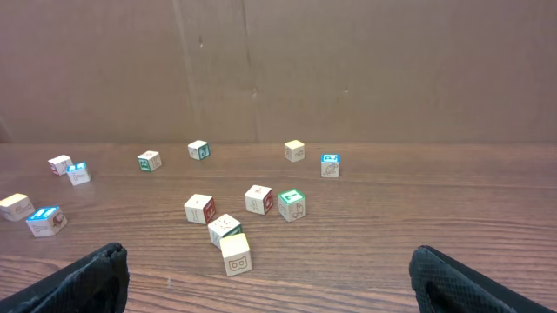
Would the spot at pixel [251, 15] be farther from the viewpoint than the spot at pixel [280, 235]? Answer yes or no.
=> yes
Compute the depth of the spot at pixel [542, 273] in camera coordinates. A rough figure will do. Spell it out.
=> twenty-nine centimetres
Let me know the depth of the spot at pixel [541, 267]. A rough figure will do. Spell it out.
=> twenty-nine centimetres
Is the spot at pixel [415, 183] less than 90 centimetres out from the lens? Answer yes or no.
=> yes
